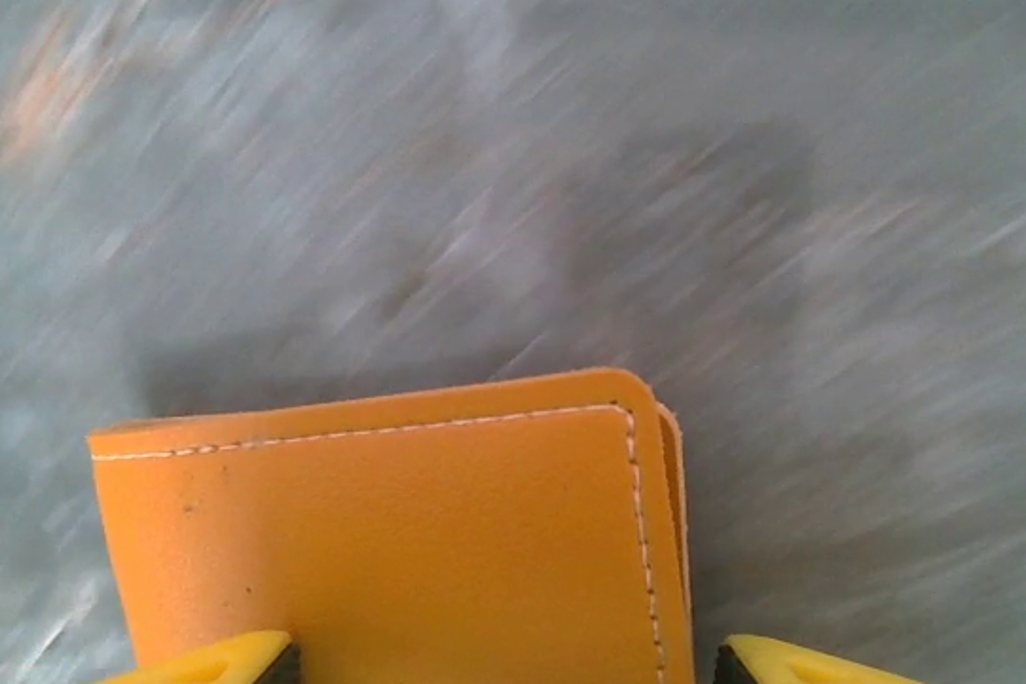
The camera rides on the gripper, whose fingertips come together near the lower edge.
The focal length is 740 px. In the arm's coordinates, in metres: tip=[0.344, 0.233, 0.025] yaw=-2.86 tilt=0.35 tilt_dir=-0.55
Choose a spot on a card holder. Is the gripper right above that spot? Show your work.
Card holder: at (406, 548)
Going straight down, the gripper lands at: (511, 668)
Offset right in the picture ≈ -0.010 m
Offset up in the picture ≈ 0.019 m
Picture right, in the arm's axes = (cos(yaw), sin(yaw)) = (cos(-2.86), sin(-2.86)) = (-0.961, -0.278)
Picture up, in the arm's axes = (-sin(yaw), cos(yaw)) = (0.278, -0.961)
Move = offset right × picture right + offset up × picture up = -0.010 × (-0.961, -0.278) + 0.019 × (0.278, -0.961) = (0.015, -0.015) m
New position = tip + move = (0.344, 0.233) + (0.015, -0.015) = (0.359, 0.218) m
Length of the move = √(0.015² + (-0.015)²) = 0.021 m
Lined up (within 0.02 m)? 0.021 ≥ 0.02, so no
